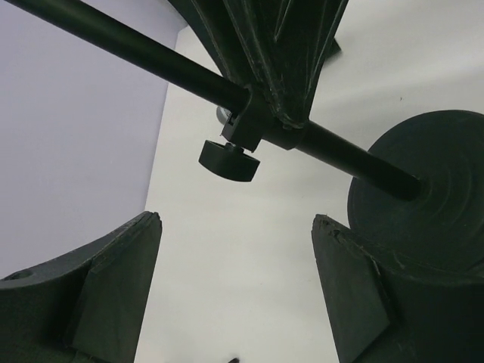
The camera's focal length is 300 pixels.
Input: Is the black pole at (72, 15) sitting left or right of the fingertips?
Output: Left
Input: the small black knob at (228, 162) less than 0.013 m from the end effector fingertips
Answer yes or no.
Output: No
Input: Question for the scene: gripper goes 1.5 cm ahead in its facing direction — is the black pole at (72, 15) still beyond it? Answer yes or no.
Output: Yes
